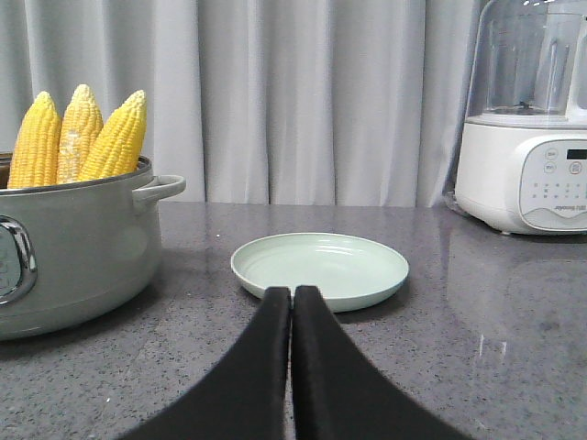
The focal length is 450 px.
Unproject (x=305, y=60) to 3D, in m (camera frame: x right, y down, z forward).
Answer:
(0.018, -0.263, 0.821)

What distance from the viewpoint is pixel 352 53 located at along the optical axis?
0.825 metres

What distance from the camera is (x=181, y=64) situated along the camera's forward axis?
0.815 m

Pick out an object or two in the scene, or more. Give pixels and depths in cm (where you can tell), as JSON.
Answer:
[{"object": "green plate", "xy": [321, 261], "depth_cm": 56.0}, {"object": "clear jug", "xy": [525, 64]}]

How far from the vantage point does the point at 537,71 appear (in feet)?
2.290

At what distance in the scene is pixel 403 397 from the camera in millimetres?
70

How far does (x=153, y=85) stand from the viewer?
839 mm

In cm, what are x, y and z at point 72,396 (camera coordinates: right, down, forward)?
(-15.9, 13.6, 32.5)

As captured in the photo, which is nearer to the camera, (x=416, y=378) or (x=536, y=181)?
(x=416, y=378)

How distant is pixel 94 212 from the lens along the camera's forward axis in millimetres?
385

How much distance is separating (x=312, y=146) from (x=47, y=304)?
573mm

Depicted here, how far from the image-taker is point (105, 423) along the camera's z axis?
11.84 inches

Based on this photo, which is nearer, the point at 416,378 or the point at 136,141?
the point at 416,378

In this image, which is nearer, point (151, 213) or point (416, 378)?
point (416, 378)

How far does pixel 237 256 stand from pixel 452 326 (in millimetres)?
242

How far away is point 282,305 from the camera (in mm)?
103

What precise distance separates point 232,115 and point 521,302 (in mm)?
582

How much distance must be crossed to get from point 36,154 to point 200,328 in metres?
0.270
